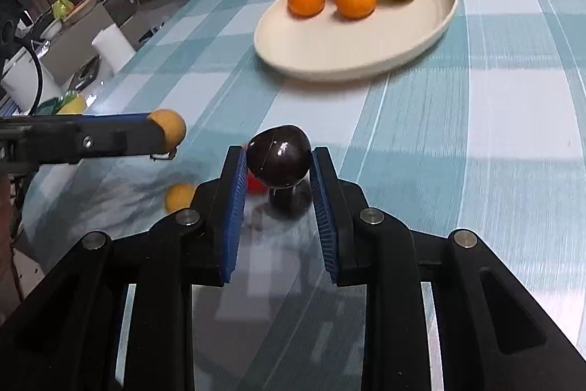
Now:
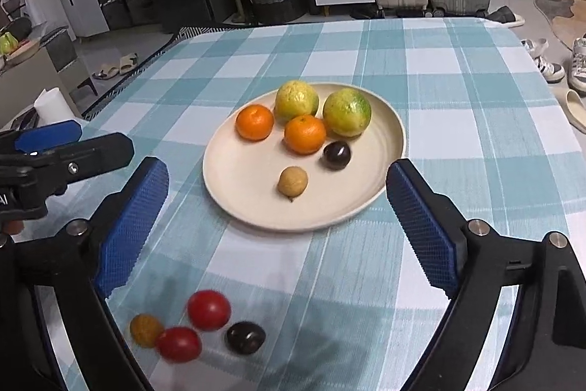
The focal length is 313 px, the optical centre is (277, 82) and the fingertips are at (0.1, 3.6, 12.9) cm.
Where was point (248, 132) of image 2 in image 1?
[299, 7]
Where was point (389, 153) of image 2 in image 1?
[444, 8]
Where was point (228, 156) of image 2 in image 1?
[280, 30]
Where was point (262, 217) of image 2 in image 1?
[315, 67]
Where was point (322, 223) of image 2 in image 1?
[379, 66]
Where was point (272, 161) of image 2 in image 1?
[325, 28]
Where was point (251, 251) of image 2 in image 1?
[304, 108]
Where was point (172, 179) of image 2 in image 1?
[225, 63]
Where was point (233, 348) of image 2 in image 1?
[282, 212]
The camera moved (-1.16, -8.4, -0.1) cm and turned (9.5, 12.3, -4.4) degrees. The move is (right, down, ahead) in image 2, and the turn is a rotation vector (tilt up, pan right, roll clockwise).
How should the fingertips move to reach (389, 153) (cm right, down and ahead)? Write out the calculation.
Match in image 1: (444, 8)
Lens distortion: too large to triangulate
Depth ~ 28.8 cm
Right of the camera ~ 11.0 cm
Down from the camera ~ 7.0 cm
From the fingertips = (right, down, depth) - fingertips = (11.0, 7.0, 28.8) - (0.1, 3.6, 12.9) = (10.9, 3.4, 15.9) cm
Between the fingers? no
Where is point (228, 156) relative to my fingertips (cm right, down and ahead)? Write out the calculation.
Match in image 1: (280, 30)
Lens distortion: small
With the camera's turn undone = (280, 30) rotated by (-9.5, -12.3, 4.4) degrees = (214, 80)
Parallax in y = 80 - 156 = -76 px
Pixels from centre = 80 - 82 = -2 px
Depth = (focal length * move down - pixels from centre * move ahead) / parallax = (313 * (-8.4) - (-2) * (-0.1)) / (-76) = (-2629.2 - 0.2) / (-76) = -2629.4 / (-76) = 34.6 cm
Right of the camera ~ -5.6 cm
Down from the camera ~ 8.4 cm
From the fingertips = (right, down, depth) - fingertips = (-5.6, 8.4, 34.6) - (0.1, 3.6, 12.9) = (-5.7, 4.8, 21.7) cm
Between the fingers? no
